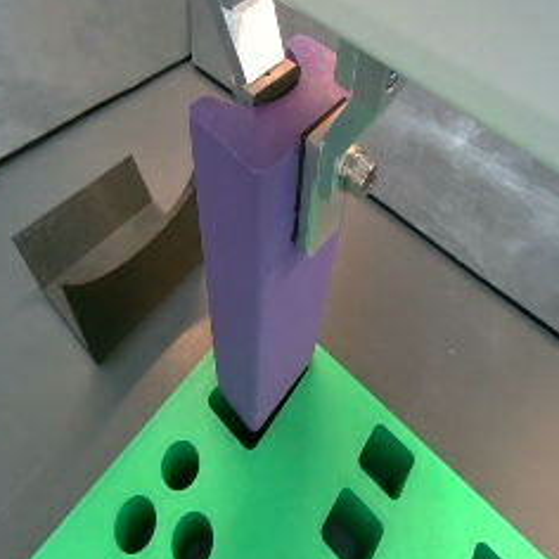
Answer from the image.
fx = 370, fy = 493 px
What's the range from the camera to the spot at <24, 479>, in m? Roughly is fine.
0.24 metres
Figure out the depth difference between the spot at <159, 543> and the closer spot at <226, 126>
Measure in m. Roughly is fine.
0.07 metres
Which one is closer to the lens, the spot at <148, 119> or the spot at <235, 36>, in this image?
the spot at <235, 36>
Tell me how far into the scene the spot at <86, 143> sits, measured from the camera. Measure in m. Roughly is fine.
0.42 metres
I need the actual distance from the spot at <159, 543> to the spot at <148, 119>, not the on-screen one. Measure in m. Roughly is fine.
0.38 metres
